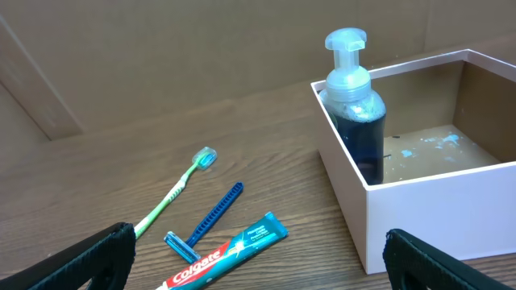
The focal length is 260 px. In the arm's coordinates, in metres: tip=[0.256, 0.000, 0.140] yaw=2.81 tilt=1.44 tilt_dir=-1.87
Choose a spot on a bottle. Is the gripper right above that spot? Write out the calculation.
Bottle: pixel (353, 105)
Spot straight below the gripper: below the image
Gap right in the image ≈ 0.082 m
Gap up in the image ≈ 0.167 m
Image right, in the arm's axes = (cos(yaw), sin(yaw)) = (cos(2.81), sin(2.81)) = (-0.946, 0.326)
Image up, in the arm's axes = (-sin(yaw), cos(yaw)) = (-0.326, -0.946)
Move = gap right * image right + gap up * image up = 0.082 * (-0.946, 0.326) + 0.167 * (-0.326, -0.946) = (-0.132, -0.131) m
New position = tip + move = (0.256, 0.000) + (-0.132, -0.131) = (0.124, -0.131) m
Distance to move = sqrt((-0.132)^2 + (-0.131)^2) = 0.186 m
Lined up (within 0.02 m)? 0.186 >= 0.02, so no
